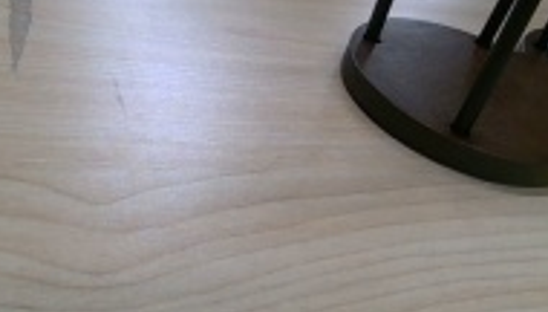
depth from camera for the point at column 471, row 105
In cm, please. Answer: approximately 23 cm
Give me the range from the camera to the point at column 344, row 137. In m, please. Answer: approximately 0.23 m
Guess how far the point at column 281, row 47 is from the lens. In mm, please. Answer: approximately 275 mm
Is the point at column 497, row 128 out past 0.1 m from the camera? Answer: yep
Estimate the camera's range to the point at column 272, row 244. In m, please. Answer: approximately 0.18 m
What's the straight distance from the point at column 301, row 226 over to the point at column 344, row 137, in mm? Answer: approximately 56 mm
